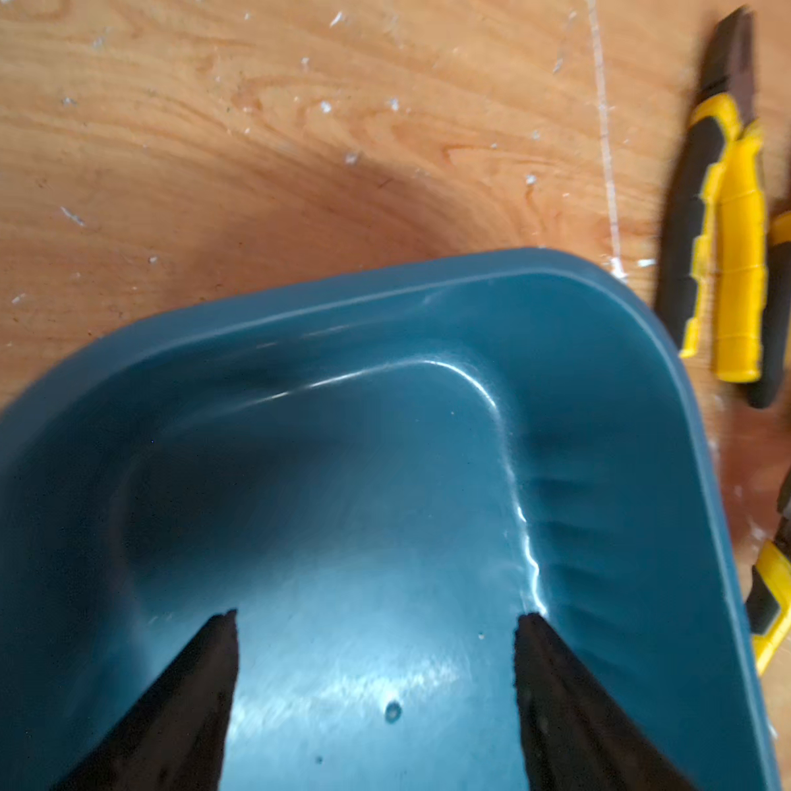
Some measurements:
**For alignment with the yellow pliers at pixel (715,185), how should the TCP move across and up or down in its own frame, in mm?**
Shift 162 millimetres right and 72 millimetres up.

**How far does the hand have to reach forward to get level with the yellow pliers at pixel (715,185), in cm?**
Something like 16.0 centimetres.

